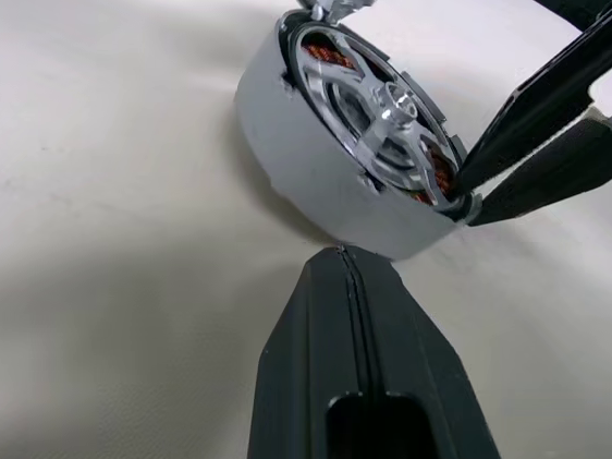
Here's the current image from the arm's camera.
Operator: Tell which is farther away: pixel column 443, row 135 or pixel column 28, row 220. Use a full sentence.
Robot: From the camera's viewpoint, the farther of pixel column 443, row 135 and pixel column 28, row 220 is pixel column 443, row 135.
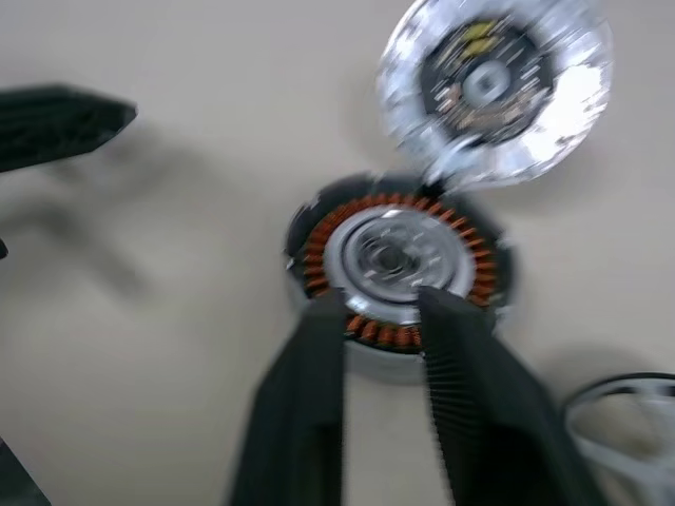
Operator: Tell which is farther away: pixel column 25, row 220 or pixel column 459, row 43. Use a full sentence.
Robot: From the camera's viewpoint, the farther of pixel column 25, row 220 and pixel column 459, row 43 is pixel column 25, row 220.
